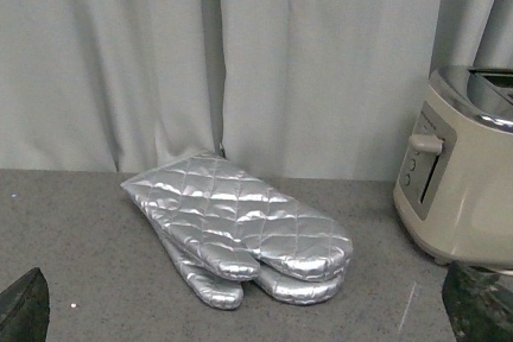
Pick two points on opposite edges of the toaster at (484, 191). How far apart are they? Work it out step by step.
True size ~ 22.4 cm
Edge pixels: (484, 69), (484, 265)
Size in the image = 265 - 69 = 196 px
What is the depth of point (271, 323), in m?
0.462
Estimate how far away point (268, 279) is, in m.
0.487
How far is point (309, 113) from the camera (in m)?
0.640
